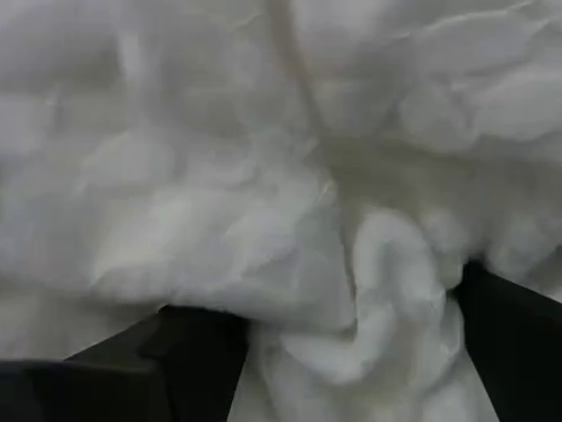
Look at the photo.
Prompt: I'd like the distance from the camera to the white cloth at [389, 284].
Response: 0.086 m

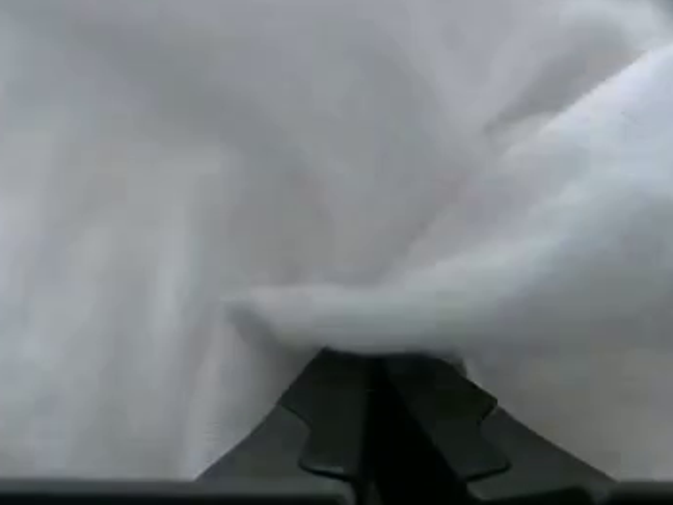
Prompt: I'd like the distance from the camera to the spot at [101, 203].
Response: 0.144 m

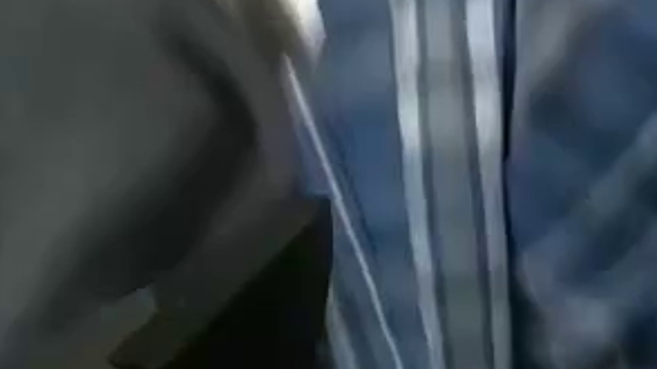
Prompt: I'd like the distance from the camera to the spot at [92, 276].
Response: 0.255 m

